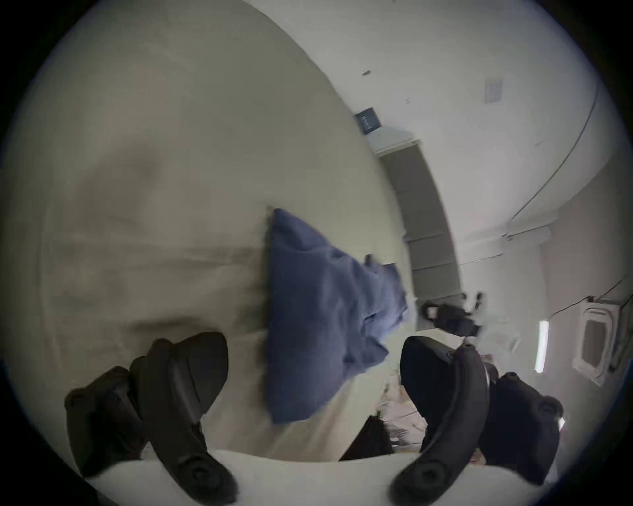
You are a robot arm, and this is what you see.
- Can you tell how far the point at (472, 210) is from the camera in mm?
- It's roughly 2197 mm from the lens.
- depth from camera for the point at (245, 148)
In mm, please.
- About 121 mm.
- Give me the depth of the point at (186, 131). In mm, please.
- Roughly 78 mm from the viewpoint.
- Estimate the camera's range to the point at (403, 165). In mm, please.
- Roughly 1019 mm.
